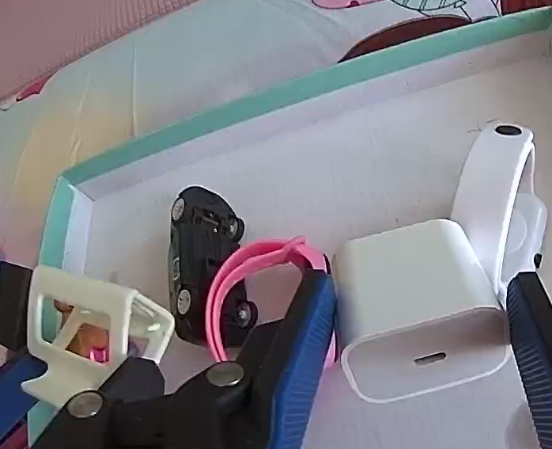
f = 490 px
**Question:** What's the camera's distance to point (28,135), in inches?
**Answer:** About 15.2 inches

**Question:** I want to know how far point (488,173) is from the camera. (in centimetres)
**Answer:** About 14.4 centimetres

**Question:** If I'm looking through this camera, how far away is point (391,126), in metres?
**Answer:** About 0.225 metres

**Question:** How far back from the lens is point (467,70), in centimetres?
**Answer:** About 21.5 centimetres

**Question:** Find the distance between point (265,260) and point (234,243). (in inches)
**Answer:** About 1.4 inches

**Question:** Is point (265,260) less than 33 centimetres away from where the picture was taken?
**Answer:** Yep

